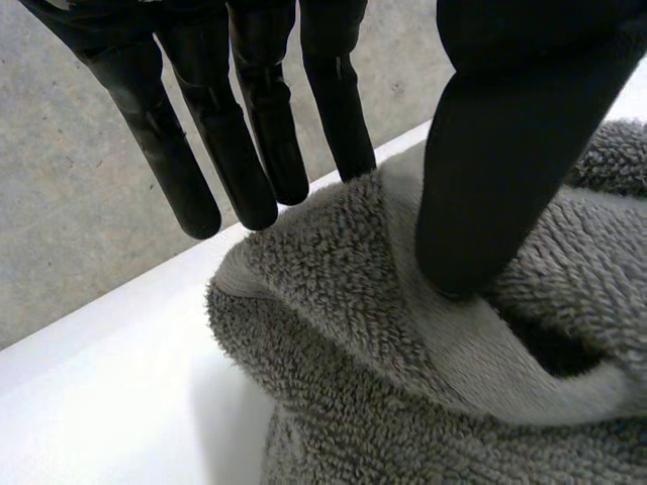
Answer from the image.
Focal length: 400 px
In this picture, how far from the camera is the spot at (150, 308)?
Around 41.1 cm.
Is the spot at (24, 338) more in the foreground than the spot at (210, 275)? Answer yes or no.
No.
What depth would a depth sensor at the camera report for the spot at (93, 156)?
About 49.4 cm from the camera.
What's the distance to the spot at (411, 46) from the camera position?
Close to 65.7 cm.
